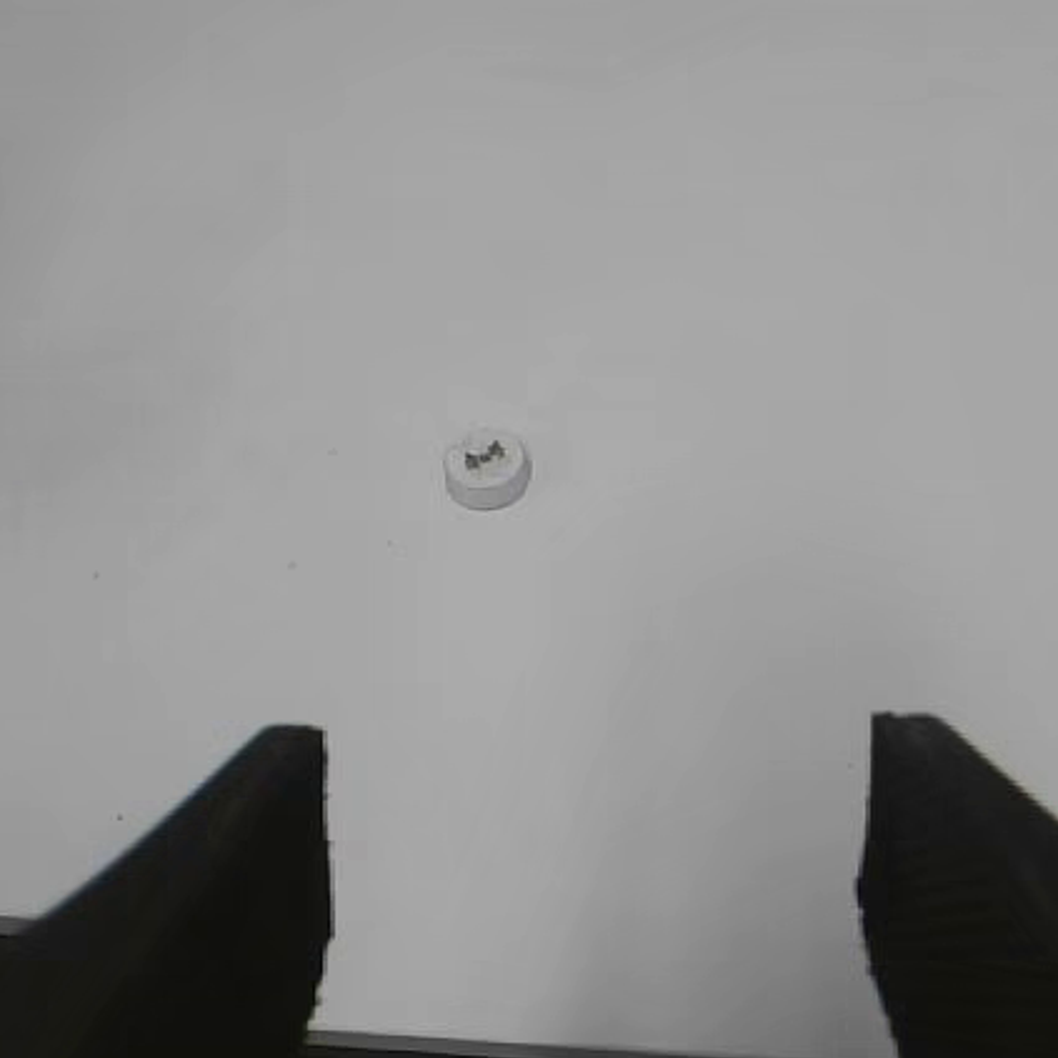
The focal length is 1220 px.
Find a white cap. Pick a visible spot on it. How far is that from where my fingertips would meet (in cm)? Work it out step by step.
Where the fingertips would meet: at (601, 812), depth: about 12.1 cm
White cap: at (488, 463), depth: about 42.1 cm
Forward = object depth - fingertip depth = 42.1 - 12.1 = 30.0 cm
Right of the fingertips: about -4.2 cm
Down from the fingertips: about -5.7 cm
Straight-line distance = sqrt(forward^2 + right^2 + down^2) = sqrt(30.0^2 + (-4.2)^2 + (-5.7)^2) = 30.8 cm
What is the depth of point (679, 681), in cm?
38.2
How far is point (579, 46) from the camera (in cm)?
56.4
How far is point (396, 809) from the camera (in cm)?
36.0
